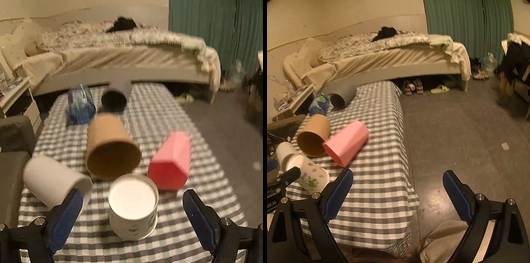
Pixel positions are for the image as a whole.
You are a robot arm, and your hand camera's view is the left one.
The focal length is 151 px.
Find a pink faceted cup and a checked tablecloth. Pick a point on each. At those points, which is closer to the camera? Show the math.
Pink faceted cup: at (170, 162), depth ≈ 20.4 cm
Checked tablecloth: at (128, 260), depth ≈ 16.8 cm
Compare the depths: 16.8 < 20.4
Answer: checked tablecloth
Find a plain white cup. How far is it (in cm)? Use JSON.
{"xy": [55, 182], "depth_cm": 17.6}
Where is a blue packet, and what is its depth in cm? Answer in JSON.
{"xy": [80, 106], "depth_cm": 32.6}
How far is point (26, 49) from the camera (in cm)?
103.2
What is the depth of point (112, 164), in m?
0.271
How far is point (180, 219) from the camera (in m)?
0.209
